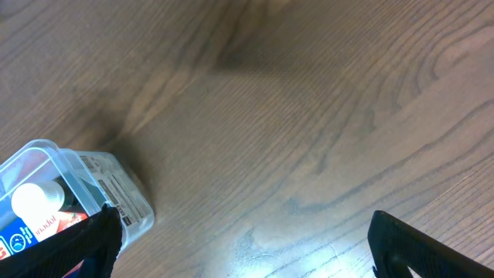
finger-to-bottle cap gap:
19.5 cm
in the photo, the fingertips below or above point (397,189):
below
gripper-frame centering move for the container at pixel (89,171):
15.2 cm to the left, 5.9 cm down
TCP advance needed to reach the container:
13.5 cm
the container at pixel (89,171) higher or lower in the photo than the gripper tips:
higher
